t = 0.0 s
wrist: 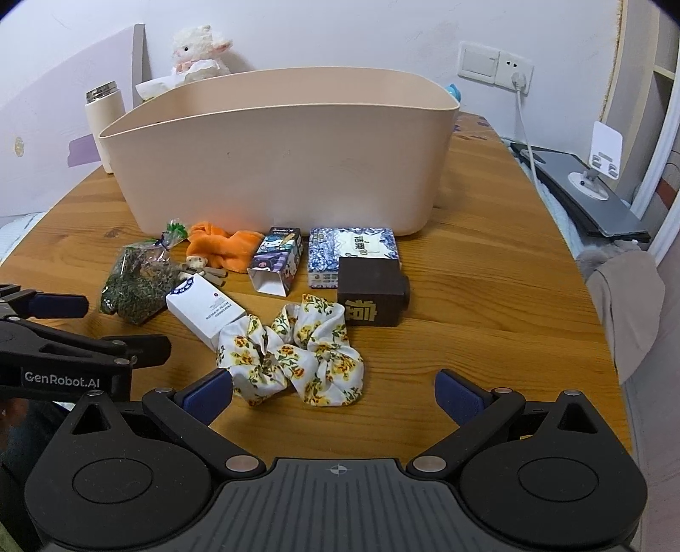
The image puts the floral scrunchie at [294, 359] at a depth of 160 millimetres.
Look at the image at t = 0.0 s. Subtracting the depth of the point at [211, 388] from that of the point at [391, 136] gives 81 millimetres.
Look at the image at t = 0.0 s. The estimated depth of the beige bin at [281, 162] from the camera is 197 millimetres.
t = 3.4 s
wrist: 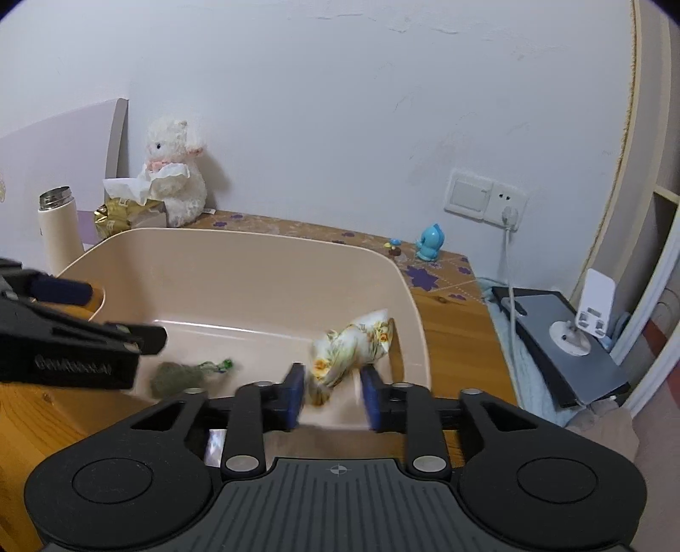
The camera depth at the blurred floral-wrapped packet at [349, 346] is 126 millimetres.
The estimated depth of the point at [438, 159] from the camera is 556 millimetres.
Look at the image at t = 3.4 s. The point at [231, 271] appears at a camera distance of 317 millimetres.
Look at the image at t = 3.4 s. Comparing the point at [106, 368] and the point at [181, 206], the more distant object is the point at [181, 206].
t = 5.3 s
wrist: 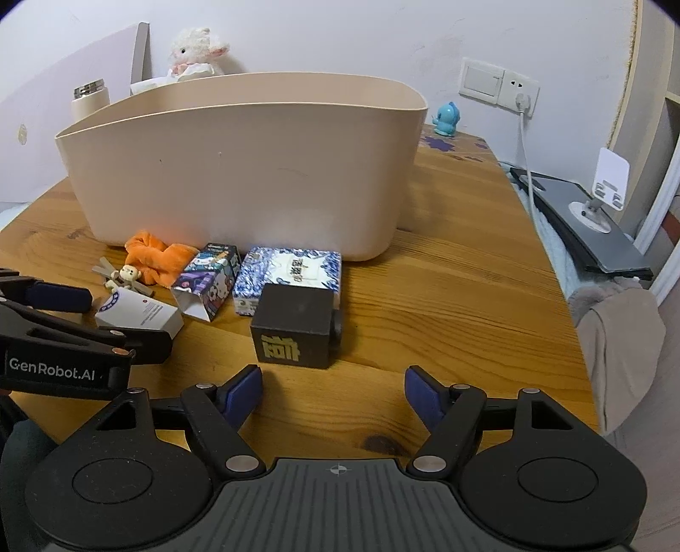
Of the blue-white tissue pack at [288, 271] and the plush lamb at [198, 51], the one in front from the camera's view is the blue-white tissue pack.
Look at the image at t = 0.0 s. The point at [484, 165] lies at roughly 390 millimetres from the camera.
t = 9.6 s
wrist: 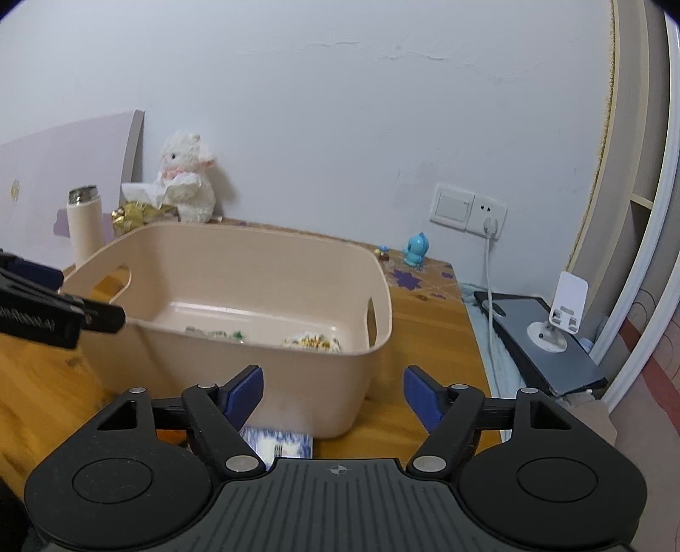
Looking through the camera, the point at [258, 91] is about 591 millimetres away.
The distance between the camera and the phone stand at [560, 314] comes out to 475 millimetres.
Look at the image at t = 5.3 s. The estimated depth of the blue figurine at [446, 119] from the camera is 516 millimetres.
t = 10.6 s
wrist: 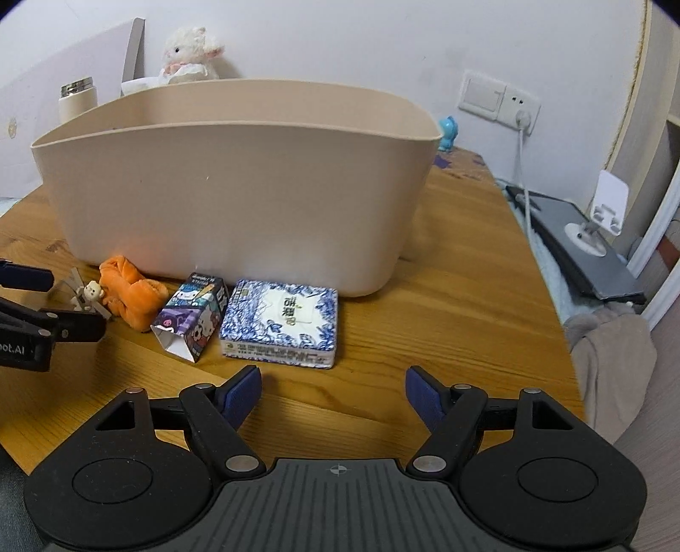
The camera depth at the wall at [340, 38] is 481 millimetres.
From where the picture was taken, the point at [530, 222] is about 495 millimetres away.
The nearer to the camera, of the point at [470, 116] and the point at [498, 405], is the point at [498, 405].
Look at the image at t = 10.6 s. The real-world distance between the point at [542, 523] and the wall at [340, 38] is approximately 716 millimetres.
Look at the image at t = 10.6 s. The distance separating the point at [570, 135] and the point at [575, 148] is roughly 34 millimetres.
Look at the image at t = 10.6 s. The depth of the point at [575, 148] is 508 millimetres.
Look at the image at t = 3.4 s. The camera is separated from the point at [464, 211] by 599 millimetres.
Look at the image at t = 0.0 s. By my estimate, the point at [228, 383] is 119 millimetres from the camera.
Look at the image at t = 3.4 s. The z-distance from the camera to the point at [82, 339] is 99 millimetres.
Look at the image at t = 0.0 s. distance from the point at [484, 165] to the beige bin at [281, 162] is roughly 327 millimetres
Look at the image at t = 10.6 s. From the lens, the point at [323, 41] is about 490 millimetres away.
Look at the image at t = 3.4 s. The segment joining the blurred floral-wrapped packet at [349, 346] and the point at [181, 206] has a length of 583 millimetres.
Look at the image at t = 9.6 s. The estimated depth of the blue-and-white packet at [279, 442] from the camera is 237 millimetres.
